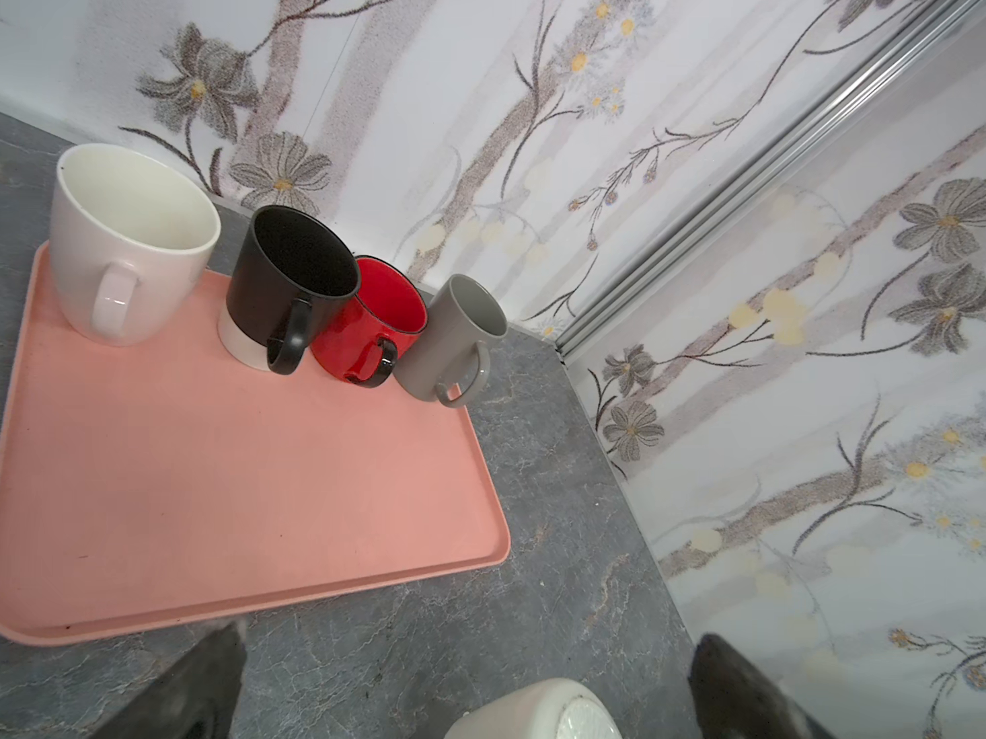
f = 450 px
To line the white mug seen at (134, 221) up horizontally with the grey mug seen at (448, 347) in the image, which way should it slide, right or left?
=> right
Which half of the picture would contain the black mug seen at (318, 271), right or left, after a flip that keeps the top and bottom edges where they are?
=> right
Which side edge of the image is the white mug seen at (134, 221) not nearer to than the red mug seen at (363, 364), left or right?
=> right
